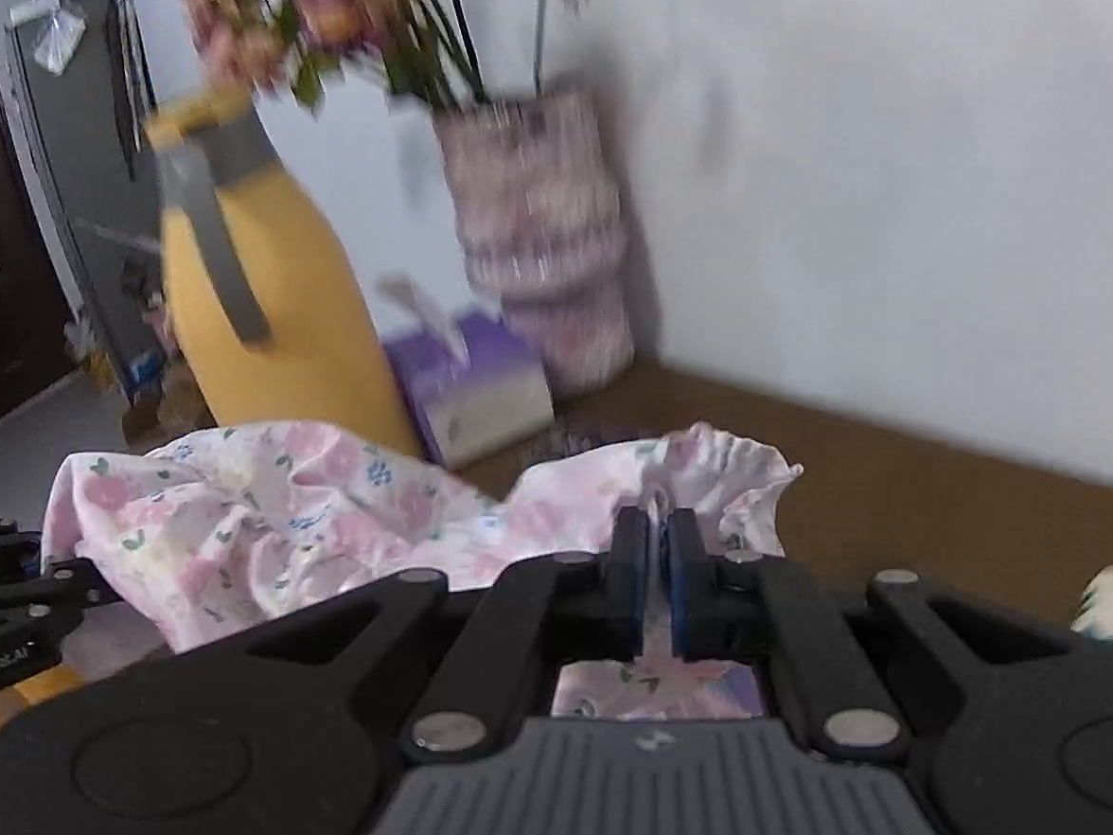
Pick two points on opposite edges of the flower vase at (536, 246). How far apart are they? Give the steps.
Real size ≈ 12.9 cm
Opposite edges: (464, 262), (624, 228)
Size in the image = √((624 - 464)² + (262 - 228)²) = 164 px
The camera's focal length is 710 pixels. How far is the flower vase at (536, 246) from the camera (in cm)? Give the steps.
Depth = focal length × real size / size in the image = 710 × 12.9 / 164 = 55.8 cm
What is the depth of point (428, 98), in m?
0.494
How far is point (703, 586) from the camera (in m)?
0.098
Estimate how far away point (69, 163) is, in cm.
191.2
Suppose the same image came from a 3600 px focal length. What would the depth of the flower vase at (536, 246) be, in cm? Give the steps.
Depth = focal length × real size / size in the image = 3600 × 12.9 / 164 = 283.2 cm
